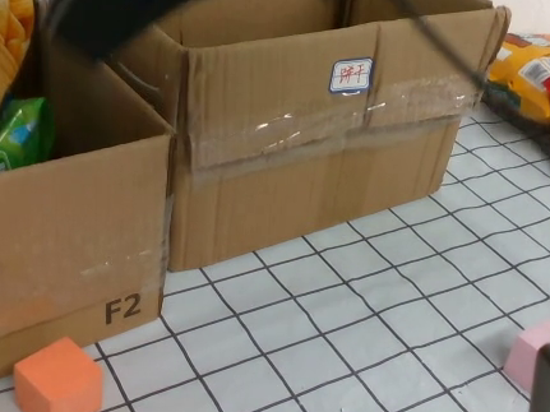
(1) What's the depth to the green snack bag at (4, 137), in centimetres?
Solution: Close to 50.0 cm.
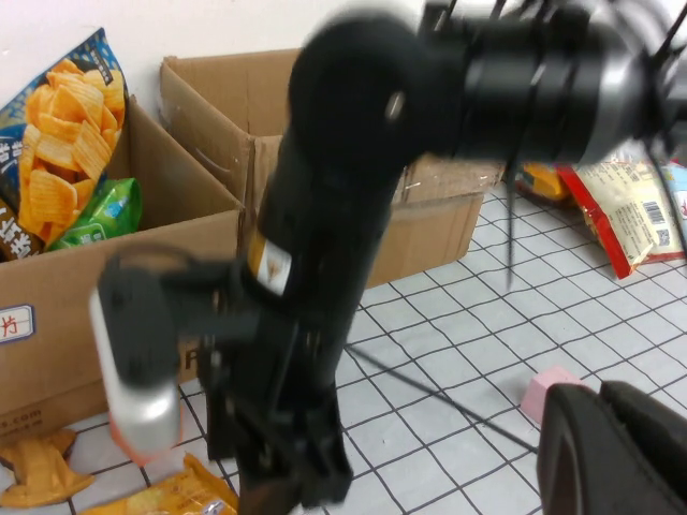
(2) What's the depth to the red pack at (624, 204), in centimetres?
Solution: Close to 74.1 cm.
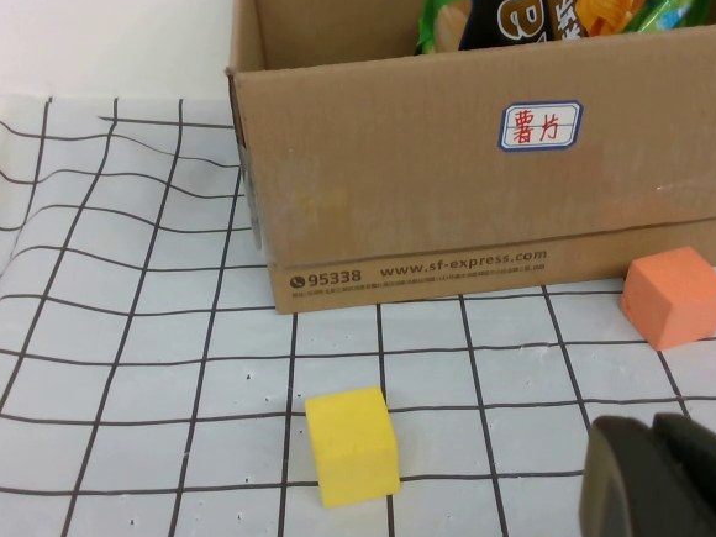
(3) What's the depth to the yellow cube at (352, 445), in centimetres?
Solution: Close to 32.1 cm.
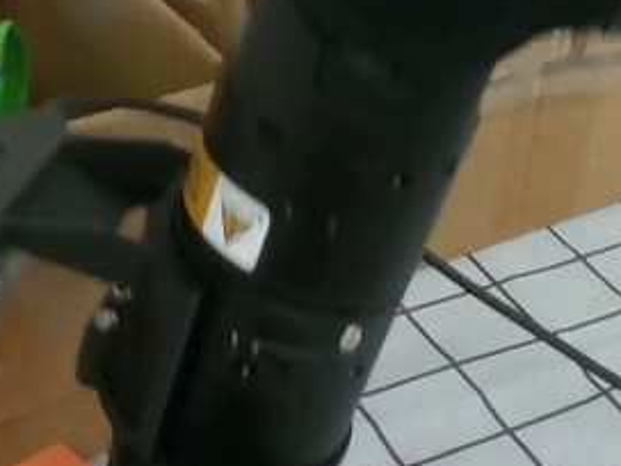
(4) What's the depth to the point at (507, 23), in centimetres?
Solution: Close to 25.0 cm.
